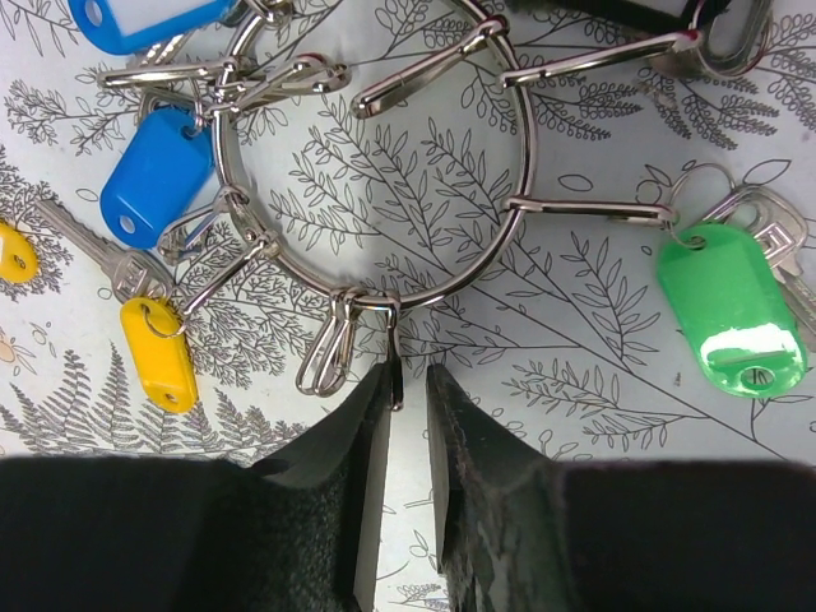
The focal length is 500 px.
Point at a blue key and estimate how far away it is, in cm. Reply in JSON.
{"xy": [166, 166], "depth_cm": 13.8}
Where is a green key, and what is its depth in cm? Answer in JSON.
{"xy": [723, 293], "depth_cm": 11.4}
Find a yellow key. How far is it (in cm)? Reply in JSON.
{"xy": [162, 357], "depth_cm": 17.2}
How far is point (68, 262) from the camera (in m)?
0.17
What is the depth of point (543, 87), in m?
0.11
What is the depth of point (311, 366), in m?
0.16
